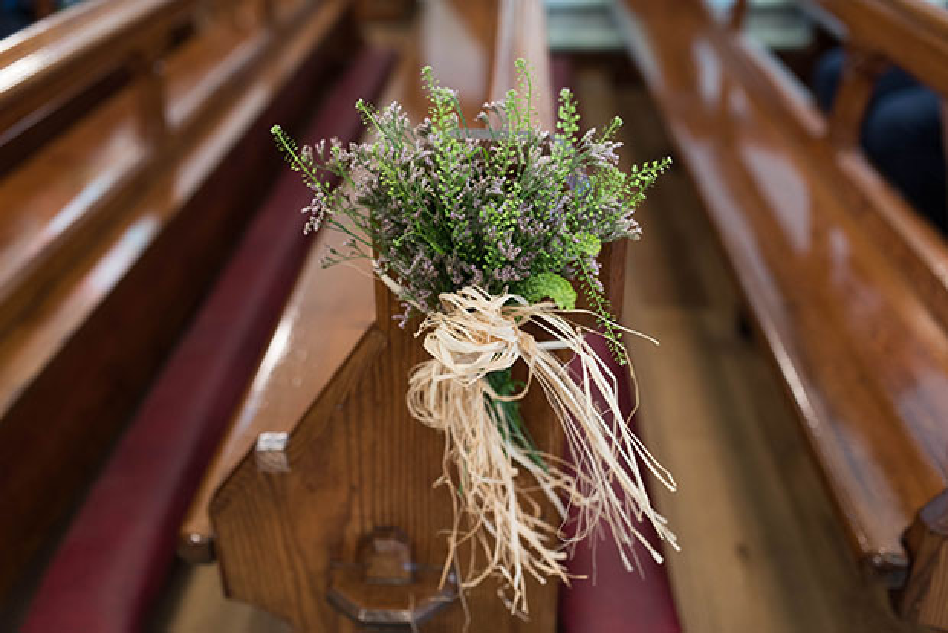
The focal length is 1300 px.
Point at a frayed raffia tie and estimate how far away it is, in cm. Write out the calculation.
Pixel: (517, 465)
Edge pixels: (462, 291), (566, 581)
Size in the image = √((566 - 462)² + (581 - 291)²) = 308 px
Actual size ≈ 24.9 cm
Distance = focal length · actual size / size in the image = 1300 · 24.9 / 308 = 105.1 cm
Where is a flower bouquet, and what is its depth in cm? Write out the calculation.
Pixel: (502, 312)
Edge pixels: (428, 69), (566, 578)
Size in the image = √((566 - 428)² + (578 - 69)²) = 527 px
Actual size ≈ 39.6 cm
Distance = focal length · actual size / size in the image = 1300 · 39.6 / 527 = 97.7 cm
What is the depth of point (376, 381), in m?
1.102
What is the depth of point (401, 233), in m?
0.974
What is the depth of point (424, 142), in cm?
97.9
